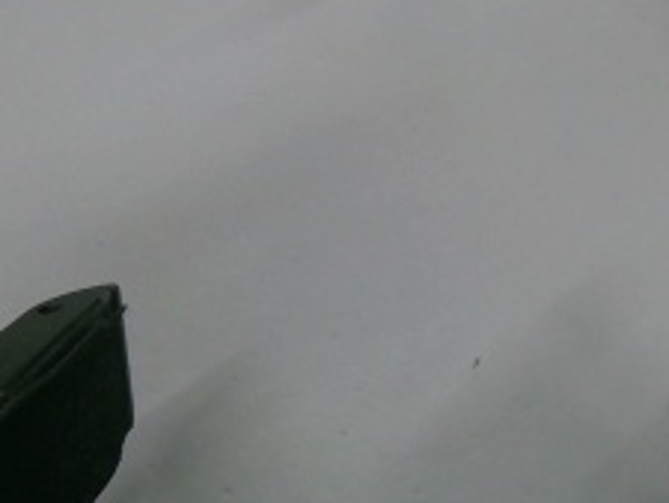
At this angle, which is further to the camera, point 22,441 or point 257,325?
point 257,325

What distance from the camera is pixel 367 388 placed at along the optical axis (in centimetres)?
11.7

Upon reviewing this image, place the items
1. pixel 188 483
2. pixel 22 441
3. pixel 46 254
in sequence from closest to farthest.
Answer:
pixel 22 441 → pixel 188 483 → pixel 46 254

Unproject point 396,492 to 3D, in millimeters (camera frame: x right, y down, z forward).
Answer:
(10, 40, 106)

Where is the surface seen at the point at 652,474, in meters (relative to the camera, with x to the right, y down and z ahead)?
(0.054, 0.038, 0.107)

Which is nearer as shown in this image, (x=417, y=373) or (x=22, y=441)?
(x=22, y=441)

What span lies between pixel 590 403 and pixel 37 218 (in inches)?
4.63

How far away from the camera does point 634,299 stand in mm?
125

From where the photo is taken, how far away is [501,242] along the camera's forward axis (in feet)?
0.438

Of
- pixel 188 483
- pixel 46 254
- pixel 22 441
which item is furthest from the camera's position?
pixel 46 254

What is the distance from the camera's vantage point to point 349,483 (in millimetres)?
107

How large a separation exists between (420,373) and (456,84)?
77mm

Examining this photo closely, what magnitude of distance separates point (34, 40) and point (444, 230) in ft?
0.392

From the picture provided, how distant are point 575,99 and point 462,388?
0.268ft

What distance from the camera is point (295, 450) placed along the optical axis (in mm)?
110

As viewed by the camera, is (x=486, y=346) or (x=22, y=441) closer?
(x=22, y=441)

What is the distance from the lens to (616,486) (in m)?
0.106

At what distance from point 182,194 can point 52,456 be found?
0.080 metres

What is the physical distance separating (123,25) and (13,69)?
0.099 feet

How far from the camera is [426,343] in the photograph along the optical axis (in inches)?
4.77

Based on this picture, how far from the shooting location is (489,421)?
0.370 ft

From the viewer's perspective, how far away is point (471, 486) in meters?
0.106

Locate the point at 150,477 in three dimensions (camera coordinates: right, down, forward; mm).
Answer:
(-31, 38, 108)
